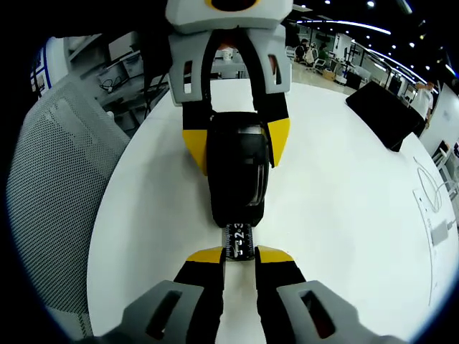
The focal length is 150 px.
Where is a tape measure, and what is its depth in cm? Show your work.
Location: (239, 240)
Endpoints: (226, 242), (253, 241)
Span in the image = √((253 - 226)² + (242 - 241)²) = 27 px
Real span ≈ 2.3 cm
Depth = focal length · real span / span in the image = 150 · 2.3 / 27 = 12.8 cm
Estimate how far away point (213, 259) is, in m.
0.082
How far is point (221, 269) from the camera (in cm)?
7.6
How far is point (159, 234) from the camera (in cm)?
13.4
